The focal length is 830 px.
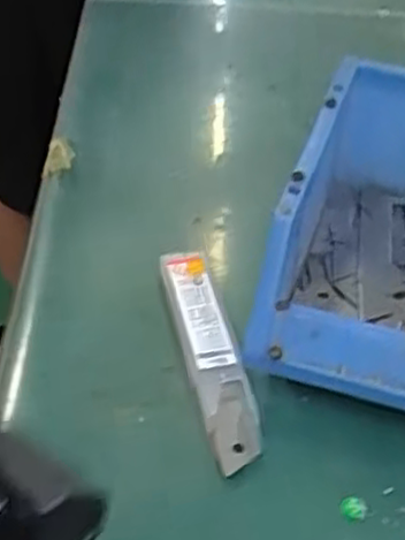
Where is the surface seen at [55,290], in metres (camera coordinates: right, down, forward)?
(-0.077, 0.011, 0.440)

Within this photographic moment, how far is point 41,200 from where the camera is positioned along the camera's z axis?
0.487 meters

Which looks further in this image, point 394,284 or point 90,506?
point 394,284

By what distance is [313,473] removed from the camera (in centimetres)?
35.5

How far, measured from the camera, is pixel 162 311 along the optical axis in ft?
1.360

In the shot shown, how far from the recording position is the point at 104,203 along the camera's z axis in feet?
1.599

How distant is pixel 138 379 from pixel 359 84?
7.59 inches

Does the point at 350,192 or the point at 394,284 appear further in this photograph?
the point at 350,192

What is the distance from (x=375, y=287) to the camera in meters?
0.429

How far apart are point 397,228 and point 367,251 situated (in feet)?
0.079

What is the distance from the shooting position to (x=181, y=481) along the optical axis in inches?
13.81

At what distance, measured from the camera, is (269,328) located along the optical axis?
370mm

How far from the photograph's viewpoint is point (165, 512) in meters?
0.340

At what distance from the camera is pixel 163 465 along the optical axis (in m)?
0.358

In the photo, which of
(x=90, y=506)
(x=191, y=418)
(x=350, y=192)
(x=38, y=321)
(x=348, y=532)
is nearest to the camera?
(x=90, y=506)

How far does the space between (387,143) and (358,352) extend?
156 millimetres

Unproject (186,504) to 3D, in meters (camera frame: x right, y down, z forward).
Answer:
(-0.007, 0.100, 0.343)

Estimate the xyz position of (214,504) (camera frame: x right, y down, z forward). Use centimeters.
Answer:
(0.5, 10.0, 34.3)

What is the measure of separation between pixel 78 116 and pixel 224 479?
0.289 meters

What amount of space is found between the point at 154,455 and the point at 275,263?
0.100m

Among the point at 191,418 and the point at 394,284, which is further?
the point at 394,284

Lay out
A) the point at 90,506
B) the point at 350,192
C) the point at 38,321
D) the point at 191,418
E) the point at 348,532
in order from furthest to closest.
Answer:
the point at 350,192 > the point at 38,321 > the point at 191,418 > the point at 348,532 > the point at 90,506

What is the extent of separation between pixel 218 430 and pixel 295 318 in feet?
0.197
